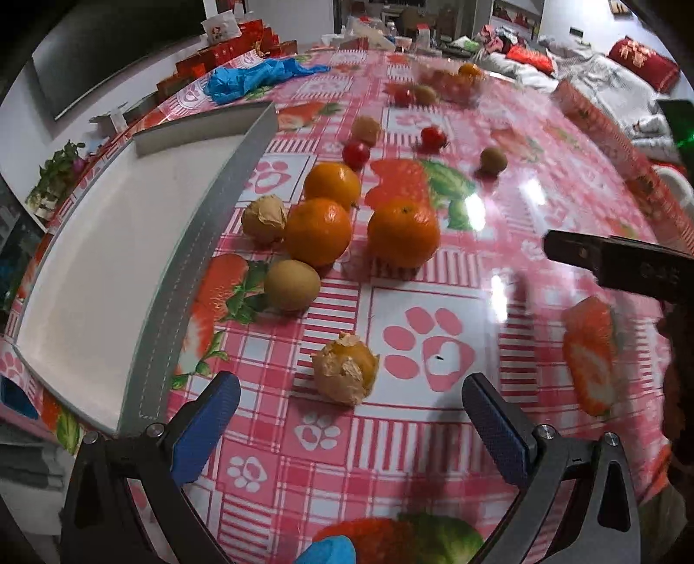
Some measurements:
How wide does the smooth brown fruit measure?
Roughly 27mm.
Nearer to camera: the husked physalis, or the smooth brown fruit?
That's the husked physalis.
